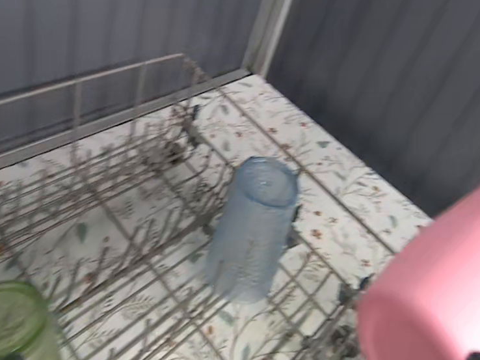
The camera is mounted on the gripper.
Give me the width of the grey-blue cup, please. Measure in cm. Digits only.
7.5
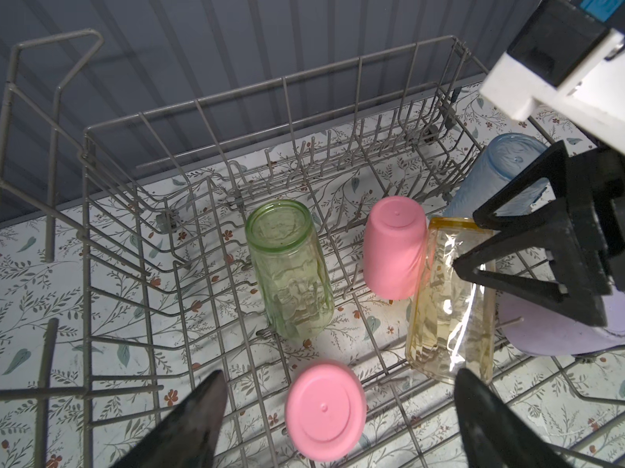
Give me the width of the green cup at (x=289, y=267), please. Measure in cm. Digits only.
6.4
